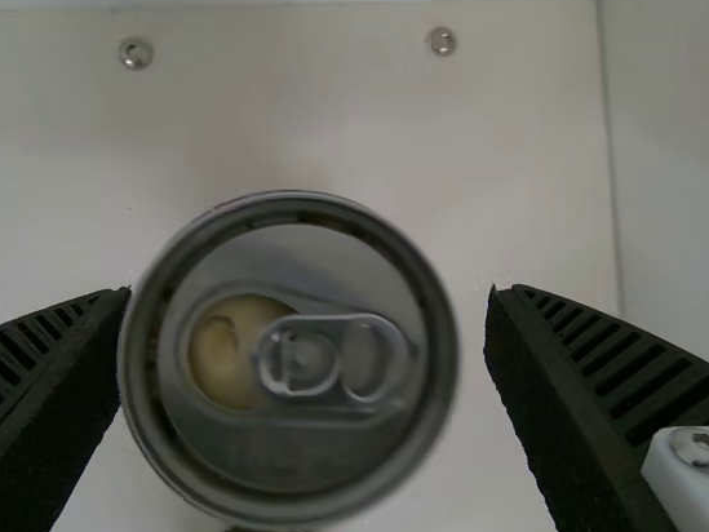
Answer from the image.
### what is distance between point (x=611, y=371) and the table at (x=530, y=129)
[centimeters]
19.2 centimetres

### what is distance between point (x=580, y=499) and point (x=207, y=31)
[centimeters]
22.2 centimetres

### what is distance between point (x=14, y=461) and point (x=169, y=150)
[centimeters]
17.2 centimetres

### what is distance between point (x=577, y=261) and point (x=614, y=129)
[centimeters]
6.9 centimetres

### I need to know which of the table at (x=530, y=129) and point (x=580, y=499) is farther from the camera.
the table at (x=530, y=129)

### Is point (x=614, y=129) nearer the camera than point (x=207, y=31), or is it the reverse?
point (x=207, y=31)

